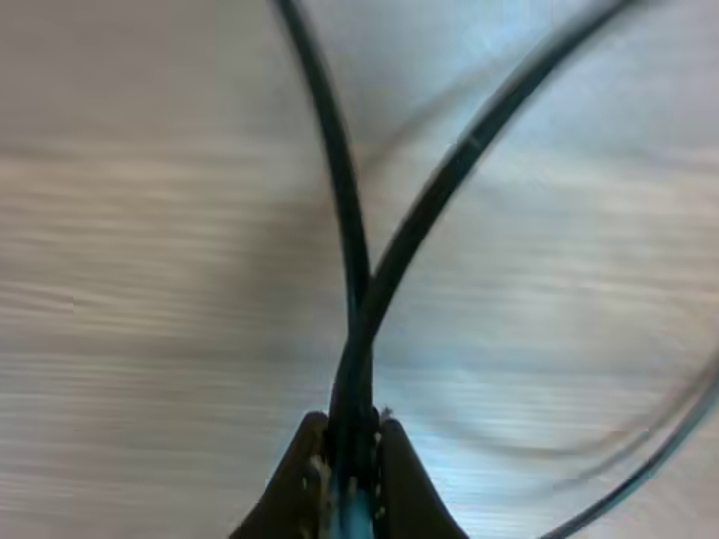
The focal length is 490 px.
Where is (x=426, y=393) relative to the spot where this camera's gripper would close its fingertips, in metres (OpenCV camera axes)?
(0.027, 0.015, 0.098)

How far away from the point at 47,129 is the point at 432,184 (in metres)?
0.14

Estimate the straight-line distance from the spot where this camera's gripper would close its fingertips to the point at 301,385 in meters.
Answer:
0.10

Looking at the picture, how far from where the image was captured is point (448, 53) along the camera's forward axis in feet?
0.54

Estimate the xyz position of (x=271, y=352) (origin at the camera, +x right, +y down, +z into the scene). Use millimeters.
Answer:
(-35, 33, 195)

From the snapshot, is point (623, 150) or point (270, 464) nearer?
point (623, 150)

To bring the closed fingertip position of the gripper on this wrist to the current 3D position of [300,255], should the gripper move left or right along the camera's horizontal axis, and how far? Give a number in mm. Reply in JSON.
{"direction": "left", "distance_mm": 22}

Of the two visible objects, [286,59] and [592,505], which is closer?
[286,59]

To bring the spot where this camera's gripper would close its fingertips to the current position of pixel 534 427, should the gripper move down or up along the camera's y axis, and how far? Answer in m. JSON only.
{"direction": "down", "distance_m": 0.029}

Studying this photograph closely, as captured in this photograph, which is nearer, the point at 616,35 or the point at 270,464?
the point at 616,35

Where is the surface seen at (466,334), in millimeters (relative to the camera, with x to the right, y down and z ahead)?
(41, 25, 186)

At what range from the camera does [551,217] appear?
174mm

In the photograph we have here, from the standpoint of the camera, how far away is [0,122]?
0.598 feet

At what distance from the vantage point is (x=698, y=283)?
0.17 meters

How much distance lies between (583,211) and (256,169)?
0.12m

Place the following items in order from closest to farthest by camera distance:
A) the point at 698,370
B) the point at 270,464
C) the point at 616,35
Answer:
1. the point at 616,35
2. the point at 698,370
3. the point at 270,464

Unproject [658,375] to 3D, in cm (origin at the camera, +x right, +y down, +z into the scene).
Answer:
(11.4, 4.0, 18.3)

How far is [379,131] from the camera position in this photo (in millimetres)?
172

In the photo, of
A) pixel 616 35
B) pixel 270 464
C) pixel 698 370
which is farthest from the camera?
pixel 270 464

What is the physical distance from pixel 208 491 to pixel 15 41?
0.634 ft

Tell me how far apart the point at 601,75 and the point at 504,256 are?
0.07 m

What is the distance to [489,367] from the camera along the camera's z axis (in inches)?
7.42

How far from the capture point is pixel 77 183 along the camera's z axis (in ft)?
0.61

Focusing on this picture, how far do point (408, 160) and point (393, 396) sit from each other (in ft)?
0.30

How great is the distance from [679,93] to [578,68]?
35 mm

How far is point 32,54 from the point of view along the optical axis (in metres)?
0.18

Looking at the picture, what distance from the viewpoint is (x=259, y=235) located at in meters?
0.18
